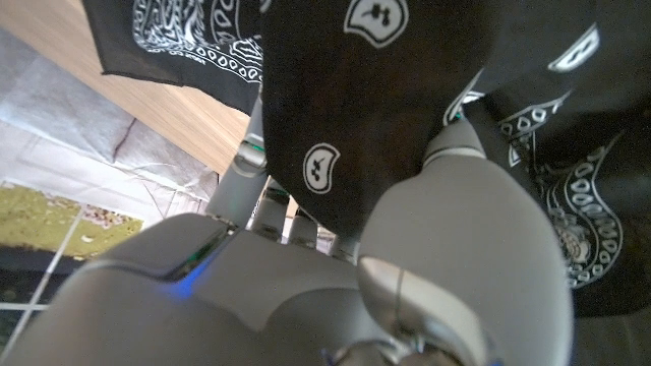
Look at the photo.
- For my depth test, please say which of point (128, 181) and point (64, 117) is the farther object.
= point (128, 181)
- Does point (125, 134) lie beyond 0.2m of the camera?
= Yes.
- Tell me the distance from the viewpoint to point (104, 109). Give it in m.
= 0.411
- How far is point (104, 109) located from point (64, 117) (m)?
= 0.053
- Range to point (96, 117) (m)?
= 0.402
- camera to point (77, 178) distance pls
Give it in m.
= 0.383
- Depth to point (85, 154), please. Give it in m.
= 0.391
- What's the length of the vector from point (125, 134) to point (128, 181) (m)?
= 0.084
